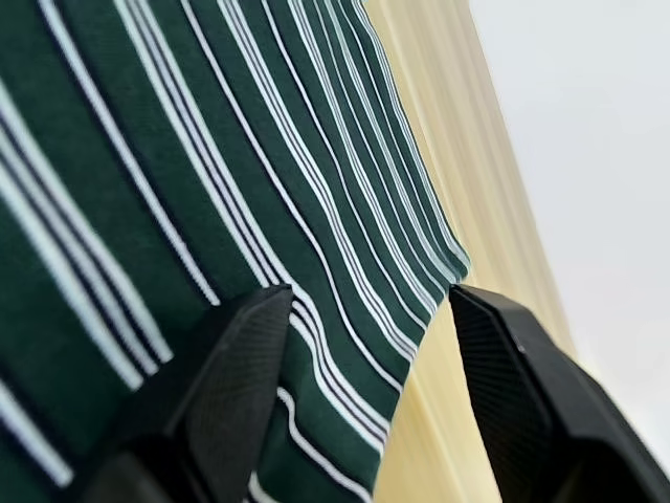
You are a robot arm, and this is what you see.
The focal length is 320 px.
Query: Of pixel (x=394, y=160) and pixel (x=115, y=402), which lies nearer to the camera?
Result: pixel (x=115, y=402)
Query: Say the depth of pixel (x=88, y=38). I need it in centimeters. Leave out the unit.
Result: 7.4
Query: The striped cloth located at (x=127, y=158) is how far from the camera? I need it in centimeters. Leave out the unit.
Result: 7.9
